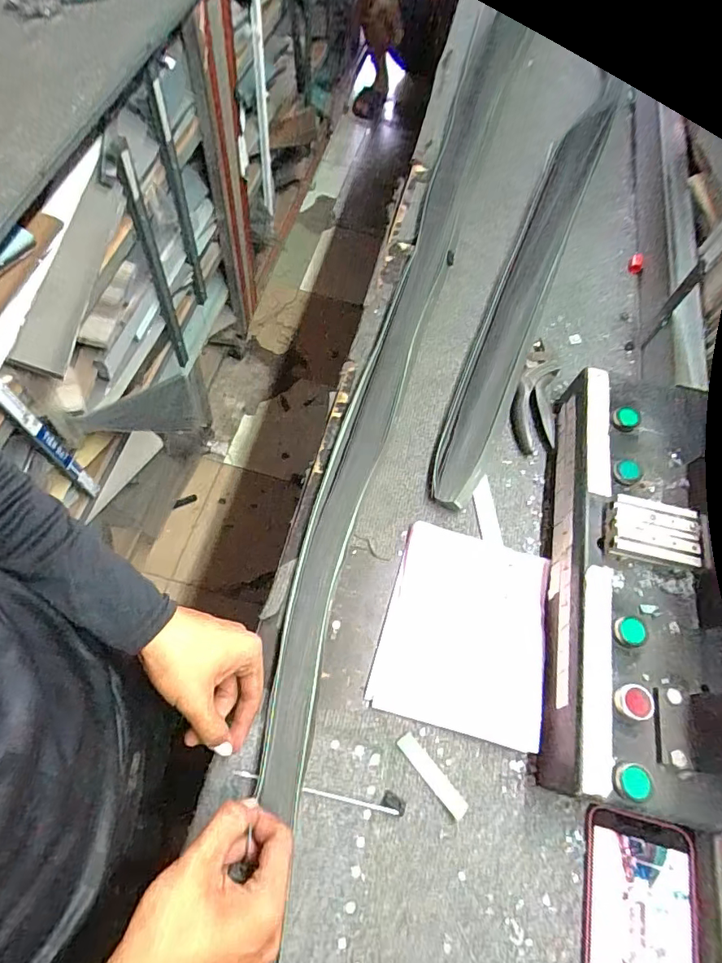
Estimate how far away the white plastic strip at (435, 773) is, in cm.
45.7
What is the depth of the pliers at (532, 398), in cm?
63.5
